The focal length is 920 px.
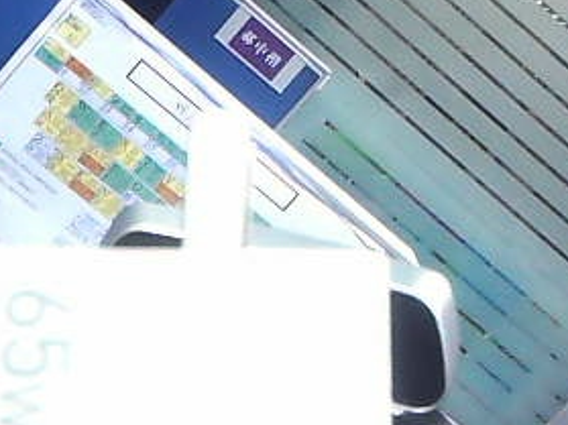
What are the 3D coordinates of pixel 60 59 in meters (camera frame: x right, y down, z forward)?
(-0.156, -0.106, 0.632)

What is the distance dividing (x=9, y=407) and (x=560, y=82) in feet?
6.118

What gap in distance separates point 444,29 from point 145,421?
1.812m

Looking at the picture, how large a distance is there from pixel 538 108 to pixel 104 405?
1856 millimetres

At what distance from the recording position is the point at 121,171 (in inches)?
25.60

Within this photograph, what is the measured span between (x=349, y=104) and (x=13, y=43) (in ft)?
4.161

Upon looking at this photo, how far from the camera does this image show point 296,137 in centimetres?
186.2

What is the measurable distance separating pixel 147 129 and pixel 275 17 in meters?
1.225

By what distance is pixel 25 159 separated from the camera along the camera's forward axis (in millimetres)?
649

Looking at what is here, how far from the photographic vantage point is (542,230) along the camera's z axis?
1899 millimetres

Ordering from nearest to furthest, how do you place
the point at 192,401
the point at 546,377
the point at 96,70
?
the point at 192,401, the point at 96,70, the point at 546,377

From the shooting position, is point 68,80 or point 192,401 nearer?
point 192,401

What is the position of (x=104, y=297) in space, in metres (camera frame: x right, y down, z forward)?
(-0.016, 0.007, 0.081)

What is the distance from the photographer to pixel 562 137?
1857mm

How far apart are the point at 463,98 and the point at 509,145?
133 mm

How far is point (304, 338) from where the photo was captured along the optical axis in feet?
0.269

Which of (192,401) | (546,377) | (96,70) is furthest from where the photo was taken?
(546,377)

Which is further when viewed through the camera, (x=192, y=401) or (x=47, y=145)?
(x=47, y=145)

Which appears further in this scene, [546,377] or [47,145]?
[546,377]

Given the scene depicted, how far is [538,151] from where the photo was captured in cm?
186.5

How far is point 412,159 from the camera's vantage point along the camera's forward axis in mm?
1877

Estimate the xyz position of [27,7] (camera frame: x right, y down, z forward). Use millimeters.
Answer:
(-178, -142, 625)

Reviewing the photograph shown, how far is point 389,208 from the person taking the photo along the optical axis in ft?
6.216
